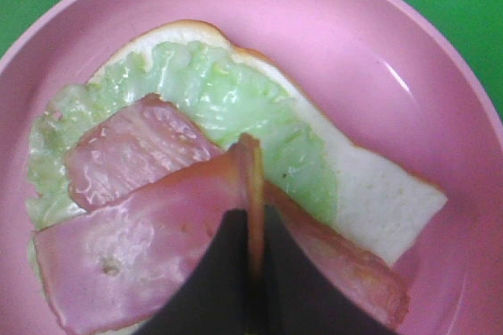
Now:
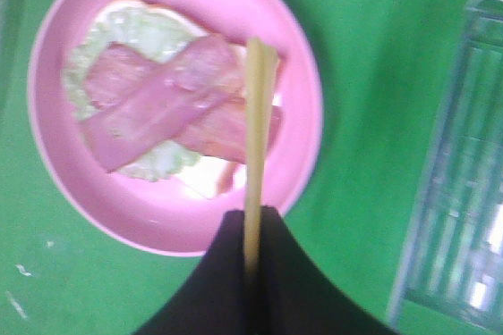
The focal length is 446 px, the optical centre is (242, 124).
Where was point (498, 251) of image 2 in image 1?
out of view
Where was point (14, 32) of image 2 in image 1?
out of view
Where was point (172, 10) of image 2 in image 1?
[271, 67]
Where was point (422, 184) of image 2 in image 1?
out of view
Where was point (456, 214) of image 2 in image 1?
out of view
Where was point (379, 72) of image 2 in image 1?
out of view
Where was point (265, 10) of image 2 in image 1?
[431, 111]
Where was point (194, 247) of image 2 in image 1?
out of view
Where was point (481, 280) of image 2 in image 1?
out of view
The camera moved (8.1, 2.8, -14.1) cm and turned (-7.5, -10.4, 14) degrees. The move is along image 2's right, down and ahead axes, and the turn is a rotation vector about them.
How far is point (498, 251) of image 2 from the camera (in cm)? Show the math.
Same point in image 1: out of view, so can't triangulate
Depth by eye ≈ 28.1 cm
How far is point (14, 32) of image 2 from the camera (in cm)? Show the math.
Same point in image 1: out of view, so can't triangulate
Depth by eye ≈ 36.1 cm
